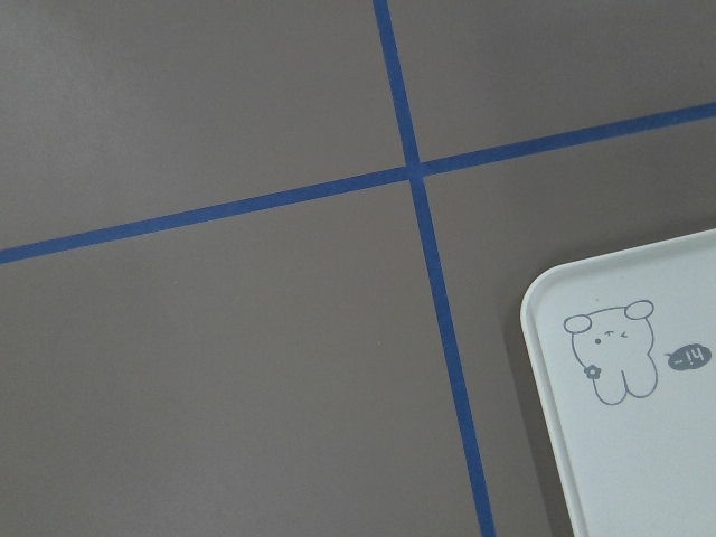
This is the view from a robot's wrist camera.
(1) How far into the scene is pixel 609,385, counting from the camera?
Solution: about 13.7 inches
(2) camera to pixel 275,297 distance pls
Solution: about 14.4 inches
(3) From the camera's point of view, is pixel 363,503 more than 30 inches away? Answer yes or no.
Solution: no
(4) Is pixel 354,145 more than 20 inches from where the picture was taken? Answer yes or no.
Solution: no
(5) How long would a straight line from pixel 489,355 to pixel 363,503 be?
Solution: about 5.3 inches
(6) Say the depth of pixel 380,106.
Solution: about 14.4 inches
(7) From the camera, how far is pixel 489,355?
Solution: about 14.0 inches
